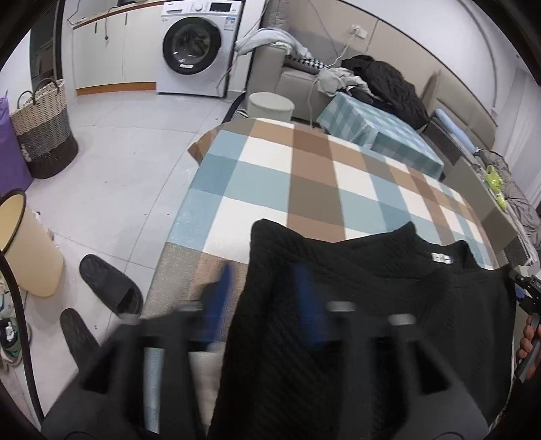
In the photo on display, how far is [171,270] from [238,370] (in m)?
0.094

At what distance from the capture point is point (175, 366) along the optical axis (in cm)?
4.5

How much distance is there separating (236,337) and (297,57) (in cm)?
174.3

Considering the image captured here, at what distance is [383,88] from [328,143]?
4.964 feet

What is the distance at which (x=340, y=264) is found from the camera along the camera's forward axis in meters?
0.178

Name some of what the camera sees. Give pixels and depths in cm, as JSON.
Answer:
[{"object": "black garment", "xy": [385, 294], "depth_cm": 17.3}]

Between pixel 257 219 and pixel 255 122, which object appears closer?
pixel 257 219

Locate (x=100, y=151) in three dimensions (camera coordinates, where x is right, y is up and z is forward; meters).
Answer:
(-1.033, 0.393, 0.970)

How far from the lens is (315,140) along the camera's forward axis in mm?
348

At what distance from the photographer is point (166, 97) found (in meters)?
1.556

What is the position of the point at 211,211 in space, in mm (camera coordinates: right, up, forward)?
(-52, 2, 200)

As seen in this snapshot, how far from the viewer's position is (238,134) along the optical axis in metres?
0.301

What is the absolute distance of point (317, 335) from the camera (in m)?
0.063

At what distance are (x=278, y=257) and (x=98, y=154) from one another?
1.360m

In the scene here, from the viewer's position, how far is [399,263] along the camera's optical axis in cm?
20.2

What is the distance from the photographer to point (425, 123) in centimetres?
128.4

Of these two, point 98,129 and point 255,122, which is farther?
point 98,129

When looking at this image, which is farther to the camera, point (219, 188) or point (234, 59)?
point (234, 59)
